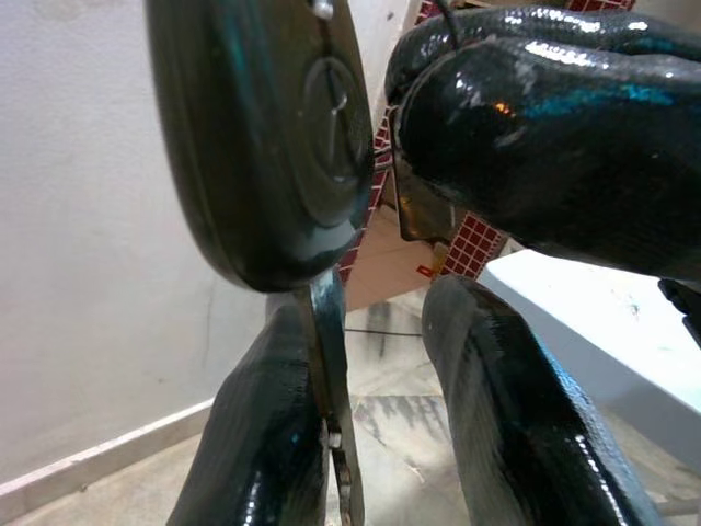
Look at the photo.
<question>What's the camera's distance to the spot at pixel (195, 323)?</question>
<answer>The depth is 834 mm.</answer>
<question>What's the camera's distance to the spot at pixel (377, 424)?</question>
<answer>The depth is 1200 mm.</answer>
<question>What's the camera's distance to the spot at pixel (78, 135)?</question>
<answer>The depth is 528 mm.</answer>
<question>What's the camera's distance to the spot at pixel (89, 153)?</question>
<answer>The depth is 547 mm.</answer>
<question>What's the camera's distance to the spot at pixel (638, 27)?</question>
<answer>The depth is 65 mm.</answer>
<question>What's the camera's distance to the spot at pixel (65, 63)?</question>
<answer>The depth is 484 mm.</answer>
